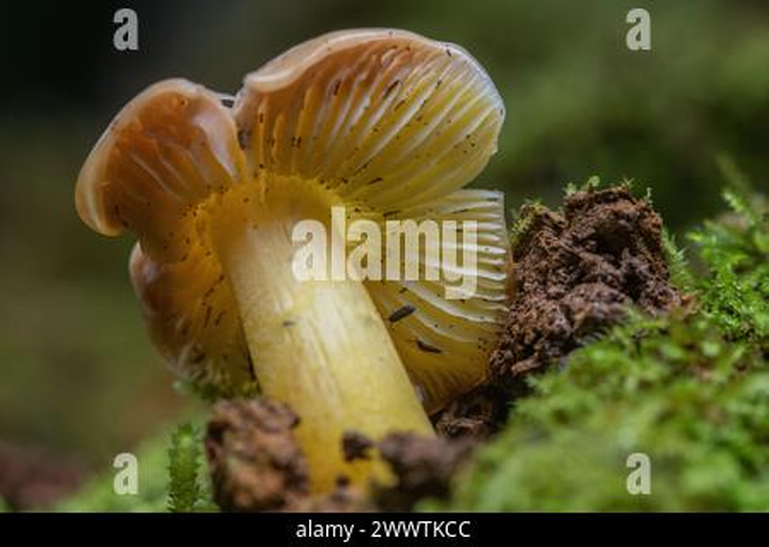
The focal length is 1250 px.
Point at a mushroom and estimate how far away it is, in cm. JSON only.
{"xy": [287, 176], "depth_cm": 17.0}
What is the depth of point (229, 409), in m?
0.147
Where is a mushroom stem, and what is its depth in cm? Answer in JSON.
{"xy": [313, 332], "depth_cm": 16.0}
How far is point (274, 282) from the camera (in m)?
0.165
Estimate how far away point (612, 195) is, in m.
0.169
